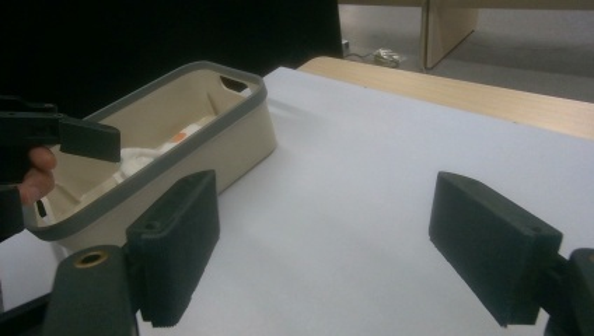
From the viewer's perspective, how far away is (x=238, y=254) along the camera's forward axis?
292mm

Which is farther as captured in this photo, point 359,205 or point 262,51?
point 262,51

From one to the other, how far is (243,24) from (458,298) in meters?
1.064

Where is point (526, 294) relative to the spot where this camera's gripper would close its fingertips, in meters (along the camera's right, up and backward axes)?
(0.036, -0.018, 0.053)

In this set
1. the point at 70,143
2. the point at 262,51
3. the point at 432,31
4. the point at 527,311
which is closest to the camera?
the point at 527,311

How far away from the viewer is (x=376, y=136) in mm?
373

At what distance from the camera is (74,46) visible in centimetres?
79.9

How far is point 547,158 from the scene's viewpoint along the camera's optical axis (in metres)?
0.290

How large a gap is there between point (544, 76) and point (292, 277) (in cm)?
177.2

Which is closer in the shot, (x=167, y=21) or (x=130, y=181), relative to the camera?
(x=130, y=181)

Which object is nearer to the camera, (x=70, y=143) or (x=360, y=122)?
(x=70, y=143)

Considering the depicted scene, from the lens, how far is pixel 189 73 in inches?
18.15

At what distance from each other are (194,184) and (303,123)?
1.197 feet

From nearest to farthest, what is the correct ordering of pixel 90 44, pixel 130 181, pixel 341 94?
1. pixel 130 181
2. pixel 341 94
3. pixel 90 44

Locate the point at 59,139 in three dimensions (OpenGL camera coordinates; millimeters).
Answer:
(-157, 19, -200)

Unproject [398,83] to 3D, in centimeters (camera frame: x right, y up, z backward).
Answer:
(16.4, 13.6, -49.0)

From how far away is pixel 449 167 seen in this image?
0.310m

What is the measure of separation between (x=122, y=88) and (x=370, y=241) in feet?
3.138

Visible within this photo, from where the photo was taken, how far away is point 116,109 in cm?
41.2

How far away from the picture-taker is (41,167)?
20.7 centimetres

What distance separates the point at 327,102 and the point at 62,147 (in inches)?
13.13

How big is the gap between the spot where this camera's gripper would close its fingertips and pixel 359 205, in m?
0.200

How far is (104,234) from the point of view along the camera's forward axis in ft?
0.893

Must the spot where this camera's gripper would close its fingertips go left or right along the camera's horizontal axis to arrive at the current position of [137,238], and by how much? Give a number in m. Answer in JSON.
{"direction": "left", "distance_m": 0.035}

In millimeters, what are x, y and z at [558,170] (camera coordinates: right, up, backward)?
(241, -2, -278)

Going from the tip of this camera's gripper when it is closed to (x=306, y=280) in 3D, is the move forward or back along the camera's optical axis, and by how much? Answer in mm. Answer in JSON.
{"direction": "forward", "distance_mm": 144}

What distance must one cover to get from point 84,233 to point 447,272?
0.987 feet
